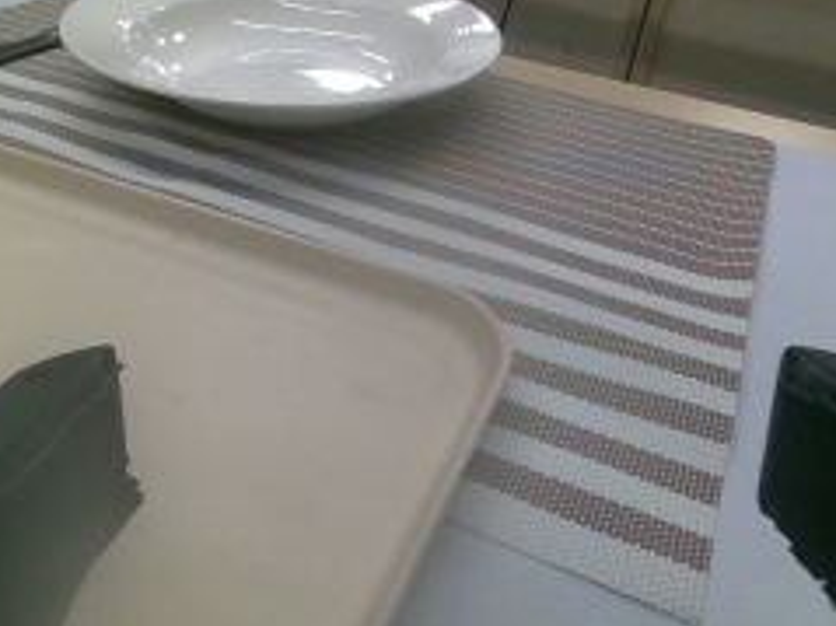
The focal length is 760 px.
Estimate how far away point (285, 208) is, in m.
0.294
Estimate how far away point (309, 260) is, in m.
0.255
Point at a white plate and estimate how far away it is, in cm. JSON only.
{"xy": [278, 43], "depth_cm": 41.6}
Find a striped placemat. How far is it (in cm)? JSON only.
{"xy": [578, 204], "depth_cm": 31.2}
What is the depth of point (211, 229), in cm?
26.7
